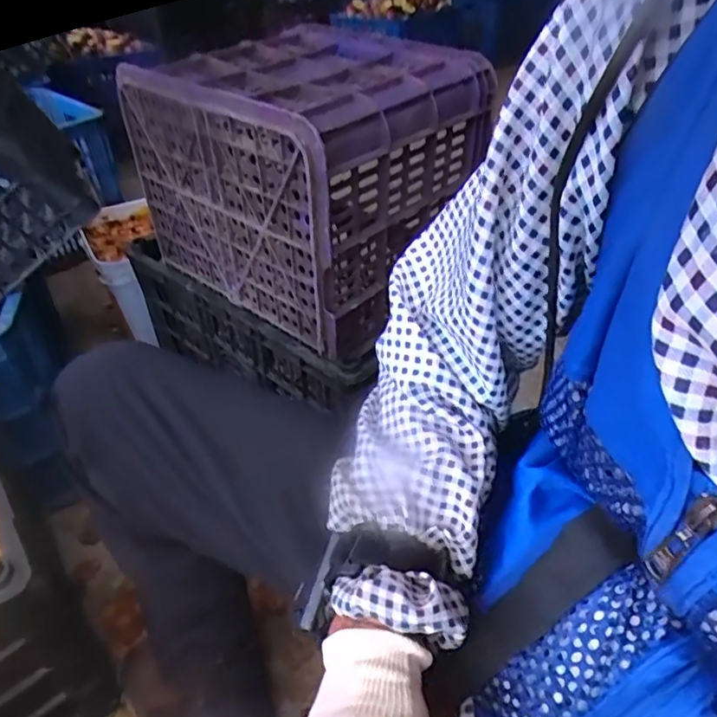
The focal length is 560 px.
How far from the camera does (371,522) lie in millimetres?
324

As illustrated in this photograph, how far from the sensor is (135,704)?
610 millimetres

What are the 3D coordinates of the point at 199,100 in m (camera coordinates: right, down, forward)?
(-0.178, -0.289, 0.625)

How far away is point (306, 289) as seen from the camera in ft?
2.086

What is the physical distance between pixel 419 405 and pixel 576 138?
0.566 ft

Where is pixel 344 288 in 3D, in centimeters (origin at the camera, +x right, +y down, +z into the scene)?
(-1.7, -8.0, 64.1)

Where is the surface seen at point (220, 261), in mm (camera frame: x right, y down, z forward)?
(-183, -129, 739)

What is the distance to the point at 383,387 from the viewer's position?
0.378 meters

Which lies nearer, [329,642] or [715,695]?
[715,695]

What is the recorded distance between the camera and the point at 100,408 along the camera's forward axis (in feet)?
1.356

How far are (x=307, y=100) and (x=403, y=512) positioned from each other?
0.484 metres

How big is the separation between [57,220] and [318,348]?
1.227 feet

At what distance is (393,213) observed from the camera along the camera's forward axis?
649mm

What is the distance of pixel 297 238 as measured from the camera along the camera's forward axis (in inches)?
23.71

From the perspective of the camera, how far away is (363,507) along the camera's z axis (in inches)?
12.99

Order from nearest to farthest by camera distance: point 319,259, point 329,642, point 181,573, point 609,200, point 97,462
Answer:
1. point 609,200
2. point 329,642
3. point 97,462
4. point 181,573
5. point 319,259

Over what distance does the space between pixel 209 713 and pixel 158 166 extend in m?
0.620

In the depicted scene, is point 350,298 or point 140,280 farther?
point 140,280

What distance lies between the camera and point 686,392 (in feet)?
0.527

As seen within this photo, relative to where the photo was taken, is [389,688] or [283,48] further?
[283,48]

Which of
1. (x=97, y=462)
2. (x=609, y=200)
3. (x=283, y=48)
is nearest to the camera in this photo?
(x=609, y=200)

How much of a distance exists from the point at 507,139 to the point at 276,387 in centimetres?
56.9

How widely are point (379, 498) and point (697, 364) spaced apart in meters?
0.204
